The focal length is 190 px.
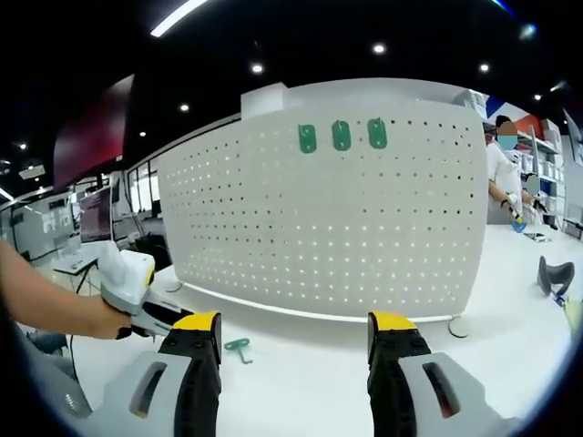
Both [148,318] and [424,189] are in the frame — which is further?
[424,189]

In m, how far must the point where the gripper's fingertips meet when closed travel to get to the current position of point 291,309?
0.25

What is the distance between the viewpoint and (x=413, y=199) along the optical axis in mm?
236

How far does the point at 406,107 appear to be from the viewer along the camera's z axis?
0.20 m

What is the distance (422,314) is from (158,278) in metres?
0.73

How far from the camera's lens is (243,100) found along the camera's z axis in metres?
2.50

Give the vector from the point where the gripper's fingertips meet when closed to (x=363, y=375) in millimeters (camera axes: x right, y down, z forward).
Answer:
(84, 151, 64)

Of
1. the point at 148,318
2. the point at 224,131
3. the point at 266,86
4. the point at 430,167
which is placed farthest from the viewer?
the point at 266,86

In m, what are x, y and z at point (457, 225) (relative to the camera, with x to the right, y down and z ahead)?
(0.248, 0.000, 0.215)

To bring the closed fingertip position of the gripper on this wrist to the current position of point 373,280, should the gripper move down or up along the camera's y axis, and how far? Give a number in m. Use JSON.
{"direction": "down", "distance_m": 0.035}

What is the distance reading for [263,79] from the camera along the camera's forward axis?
2.54 meters

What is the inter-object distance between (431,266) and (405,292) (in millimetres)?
62

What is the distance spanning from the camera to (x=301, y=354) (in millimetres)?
249

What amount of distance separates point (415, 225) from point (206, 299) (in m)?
0.46

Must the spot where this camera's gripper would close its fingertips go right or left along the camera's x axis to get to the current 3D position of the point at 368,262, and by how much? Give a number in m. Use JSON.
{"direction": "right", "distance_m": 0.103}

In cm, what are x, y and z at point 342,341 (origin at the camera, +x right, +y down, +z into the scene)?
(7.9, 19.1, 26.7)

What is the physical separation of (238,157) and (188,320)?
293mm

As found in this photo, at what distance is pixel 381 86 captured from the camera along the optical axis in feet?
6.69

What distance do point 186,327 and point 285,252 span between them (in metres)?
0.25

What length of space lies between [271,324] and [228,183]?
275mm

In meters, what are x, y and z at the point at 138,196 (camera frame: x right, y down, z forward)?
(-5.319, -0.992, 4.897)

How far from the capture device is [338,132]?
25.0cm

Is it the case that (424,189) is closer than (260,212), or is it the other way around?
(424,189)

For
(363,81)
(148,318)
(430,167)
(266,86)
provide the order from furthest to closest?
(266,86) > (363,81) > (430,167) > (148,318)

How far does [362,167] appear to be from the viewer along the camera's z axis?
0.25 m

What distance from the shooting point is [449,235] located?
224 mm

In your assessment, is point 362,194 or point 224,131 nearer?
point 362,194
